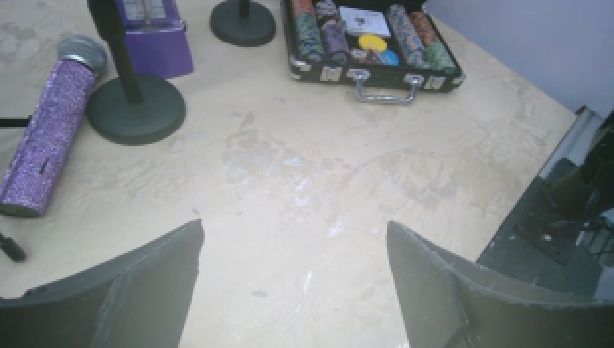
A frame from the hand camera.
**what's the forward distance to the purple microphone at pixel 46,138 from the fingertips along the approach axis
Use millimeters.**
About 154 millimetres

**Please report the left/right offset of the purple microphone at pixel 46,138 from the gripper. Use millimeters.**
258 millimetres to the left

